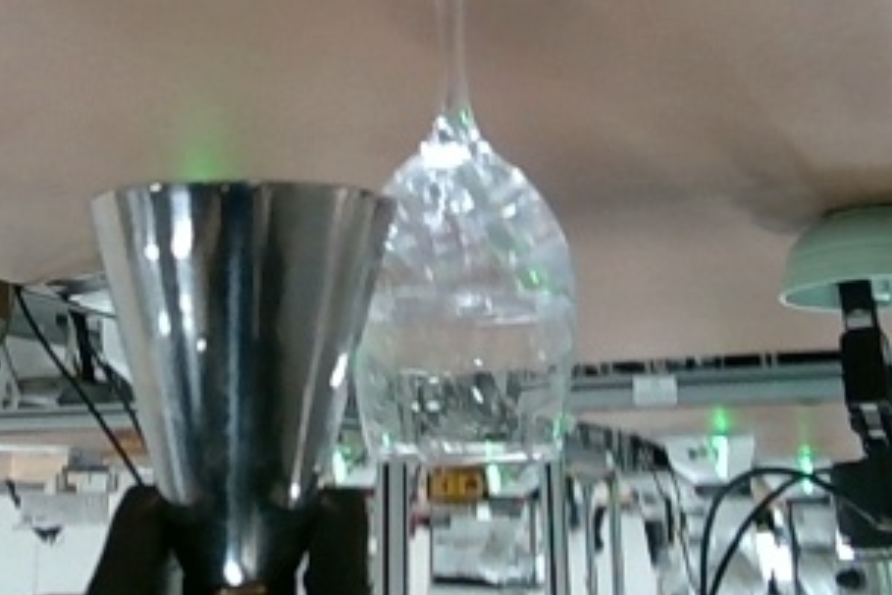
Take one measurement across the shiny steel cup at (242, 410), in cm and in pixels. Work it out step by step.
True span ~ 4.8 cm
Edges: (242, 184), (242, 584)
Span in the image = 584 - 184 = 400 px
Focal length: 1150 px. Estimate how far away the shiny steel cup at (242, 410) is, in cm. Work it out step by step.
Distance = focal length * true span / span in the image = 1150 * 4.8 / 400 = 13.8 cm
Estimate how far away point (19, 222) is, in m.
0.870
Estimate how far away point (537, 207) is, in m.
0.374
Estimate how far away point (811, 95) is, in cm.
59.6
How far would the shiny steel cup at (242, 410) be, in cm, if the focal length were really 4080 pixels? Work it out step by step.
Distance = focal length * true span / span in the image = 4080 * 4.8 / 400 = 49.0 cm
